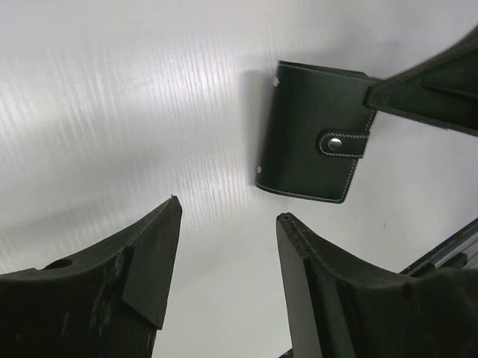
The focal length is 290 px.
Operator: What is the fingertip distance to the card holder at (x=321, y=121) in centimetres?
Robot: Around 12.3 cm
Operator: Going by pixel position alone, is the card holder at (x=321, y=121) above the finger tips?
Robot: Yes
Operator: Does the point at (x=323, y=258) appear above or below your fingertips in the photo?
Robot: Below
